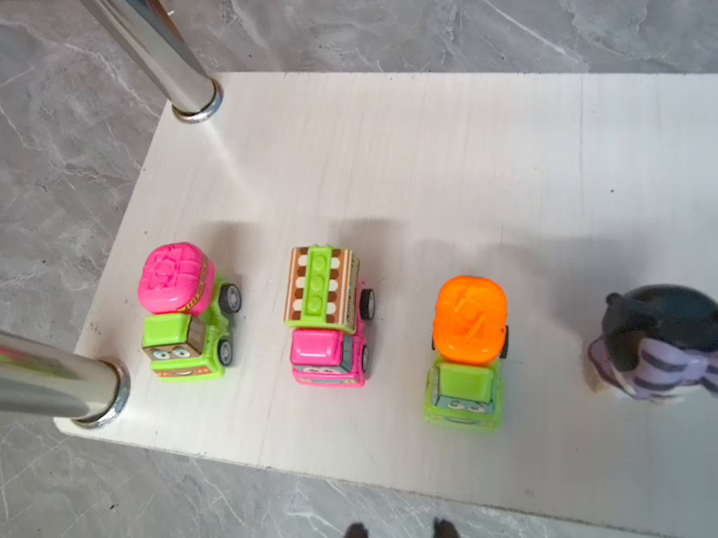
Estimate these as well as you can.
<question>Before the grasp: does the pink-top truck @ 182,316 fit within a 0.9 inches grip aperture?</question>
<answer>No</answer>
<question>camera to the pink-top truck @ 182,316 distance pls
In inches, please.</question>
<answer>6.4 inches</answer>
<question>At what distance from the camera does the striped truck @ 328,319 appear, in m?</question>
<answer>0.149 meters</answer>
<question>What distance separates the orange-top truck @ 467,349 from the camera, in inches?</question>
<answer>5.6 inches</answer>
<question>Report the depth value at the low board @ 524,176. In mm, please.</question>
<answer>196 millimeters</answer>
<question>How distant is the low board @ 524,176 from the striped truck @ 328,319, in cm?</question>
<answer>11.6 centimeters</answer>
